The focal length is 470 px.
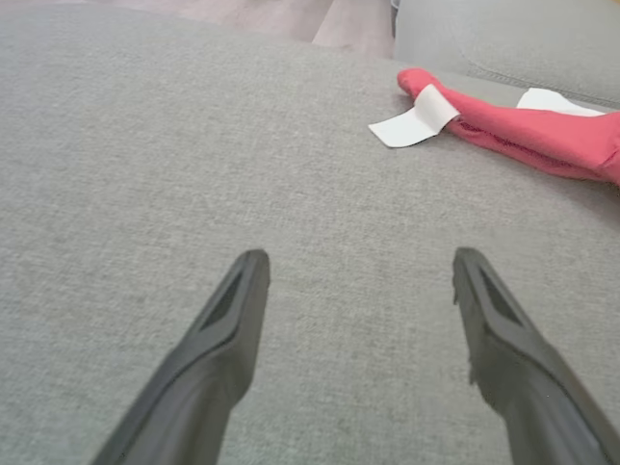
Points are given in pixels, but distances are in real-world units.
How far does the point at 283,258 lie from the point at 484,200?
11.2 centimetres

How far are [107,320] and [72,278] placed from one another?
24mm

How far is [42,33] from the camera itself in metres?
0.343

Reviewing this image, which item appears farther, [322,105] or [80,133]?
[322,105]

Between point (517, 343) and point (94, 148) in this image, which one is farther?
point (94, 148)

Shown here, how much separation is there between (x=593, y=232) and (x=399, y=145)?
113mm

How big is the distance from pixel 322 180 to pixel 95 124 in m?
0.121

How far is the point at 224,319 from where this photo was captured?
3.32 inches

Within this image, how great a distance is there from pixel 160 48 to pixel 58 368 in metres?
0.262

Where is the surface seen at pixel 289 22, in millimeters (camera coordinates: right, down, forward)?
(-70, -742, 1662)

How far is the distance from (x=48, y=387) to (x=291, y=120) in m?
0.182

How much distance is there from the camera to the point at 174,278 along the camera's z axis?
18.0 centimetres

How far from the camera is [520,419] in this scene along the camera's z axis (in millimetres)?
72

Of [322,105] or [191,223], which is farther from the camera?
[322,105]

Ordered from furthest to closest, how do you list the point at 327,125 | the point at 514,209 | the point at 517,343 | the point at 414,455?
the point at 327,125 > the point at 514,209 > the point at 414,455 > the point at 517,343

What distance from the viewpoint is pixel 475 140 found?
279 mm

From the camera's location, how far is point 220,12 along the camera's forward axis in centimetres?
162.4

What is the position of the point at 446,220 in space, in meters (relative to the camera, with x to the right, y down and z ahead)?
(0.065, -0.006, 0.219)

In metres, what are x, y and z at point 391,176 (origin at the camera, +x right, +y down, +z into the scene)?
(0.043, -0.029, 0.242)

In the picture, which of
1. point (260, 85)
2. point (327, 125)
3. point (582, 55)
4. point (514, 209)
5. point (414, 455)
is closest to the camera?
point (414, 455)

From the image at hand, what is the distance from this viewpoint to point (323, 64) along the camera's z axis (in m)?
0.361

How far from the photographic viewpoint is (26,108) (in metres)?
0.259

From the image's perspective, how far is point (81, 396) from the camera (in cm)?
14.7
